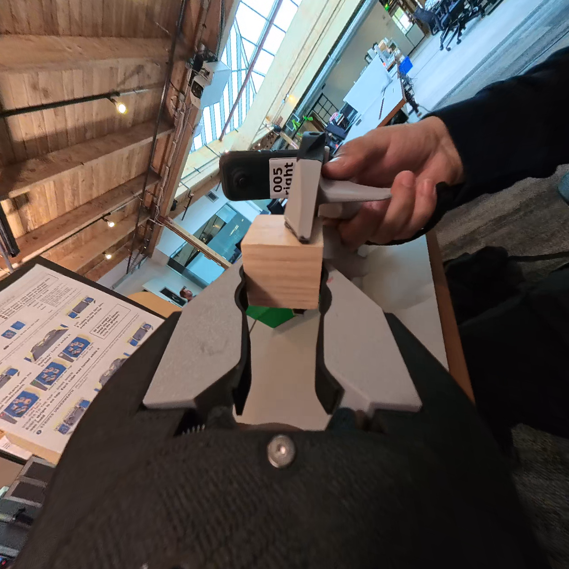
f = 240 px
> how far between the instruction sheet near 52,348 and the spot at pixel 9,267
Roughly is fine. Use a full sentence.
The vector from the instruction sheet near 52,348 to the spot at pixel 9,267 has a length of 3839 mm.
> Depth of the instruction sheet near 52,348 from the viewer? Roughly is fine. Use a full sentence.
The distance between the camera and the instruction sheet near 52,348 comes out to 484 mm.
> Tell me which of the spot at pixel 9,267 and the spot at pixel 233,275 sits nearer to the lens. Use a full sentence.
In the comparison between the spot at pixel 9,267 and the spot at pixel 233,275, the closer to the camera is the spot at pixel 233,275.
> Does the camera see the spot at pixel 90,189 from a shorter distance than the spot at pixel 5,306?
no
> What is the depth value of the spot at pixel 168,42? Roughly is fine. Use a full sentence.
Seen from the camera, the spot at pixel 168,42 lies at a depth of 3332 mm.
